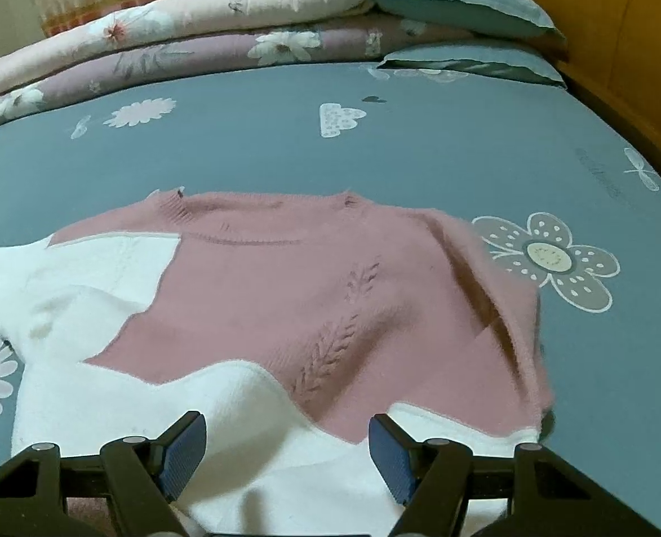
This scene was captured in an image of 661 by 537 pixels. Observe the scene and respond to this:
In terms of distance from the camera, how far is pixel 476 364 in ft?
0.744

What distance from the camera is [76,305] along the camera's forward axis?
1.058ft

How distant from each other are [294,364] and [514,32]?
946mm

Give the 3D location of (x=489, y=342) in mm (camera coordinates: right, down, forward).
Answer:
(96, 42, 238)

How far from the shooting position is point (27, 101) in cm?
88.7

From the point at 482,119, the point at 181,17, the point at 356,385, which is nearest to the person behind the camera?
the point at 356,385

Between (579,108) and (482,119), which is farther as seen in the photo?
(579,108)

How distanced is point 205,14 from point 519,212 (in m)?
0.819

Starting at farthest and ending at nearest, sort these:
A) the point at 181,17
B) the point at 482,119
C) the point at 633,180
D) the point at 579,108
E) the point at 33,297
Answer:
the point at 181,17
the point at 579,108
the point at 482,119
the point at 633,180
the point at 33,297

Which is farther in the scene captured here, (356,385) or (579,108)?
(579,108)

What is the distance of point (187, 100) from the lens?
2.452 ft

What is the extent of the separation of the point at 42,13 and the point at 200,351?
286.5 cm

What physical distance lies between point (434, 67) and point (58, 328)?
86.2 centimetres

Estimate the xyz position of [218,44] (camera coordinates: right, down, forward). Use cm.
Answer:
(-24.5, -53.5, 86.6)

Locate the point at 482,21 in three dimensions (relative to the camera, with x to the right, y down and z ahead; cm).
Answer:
(35.0, -56.7, 79.4)

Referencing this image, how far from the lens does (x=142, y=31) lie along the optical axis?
0.845 meters

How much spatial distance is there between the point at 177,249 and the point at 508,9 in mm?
861

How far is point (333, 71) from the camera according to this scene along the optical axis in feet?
2.716

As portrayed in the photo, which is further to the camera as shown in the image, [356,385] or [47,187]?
[47,187]

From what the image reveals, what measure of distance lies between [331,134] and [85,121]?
0.554 m

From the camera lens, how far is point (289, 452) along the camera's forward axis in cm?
23.5

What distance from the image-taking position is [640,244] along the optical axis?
1.311 feet

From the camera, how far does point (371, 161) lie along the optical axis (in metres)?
0.513
